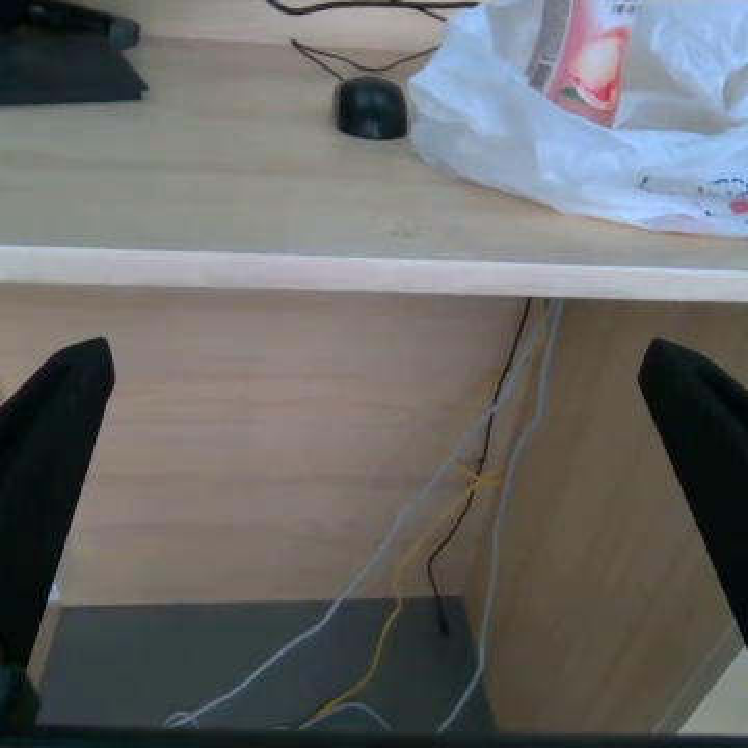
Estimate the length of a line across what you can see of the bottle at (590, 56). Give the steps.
Physical size ≈ 5.5 cm
Endpoints: (537, 45), (622, 63)
Size in the image = √((622 - 537)² + (63 - 45)²) = 87 px
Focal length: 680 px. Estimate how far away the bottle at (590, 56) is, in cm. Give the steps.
Depth = focal length · physical size / size in the image = 680 · 5.5 / 87 = 43.0 cm
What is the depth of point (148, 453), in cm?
103.1
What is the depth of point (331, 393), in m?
0.97
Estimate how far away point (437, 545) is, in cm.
117.5
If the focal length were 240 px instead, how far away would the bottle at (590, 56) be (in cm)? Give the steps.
Depth = focal length · physical size / size in the image = 240 · 5.5 / 87 = 15.2 cm
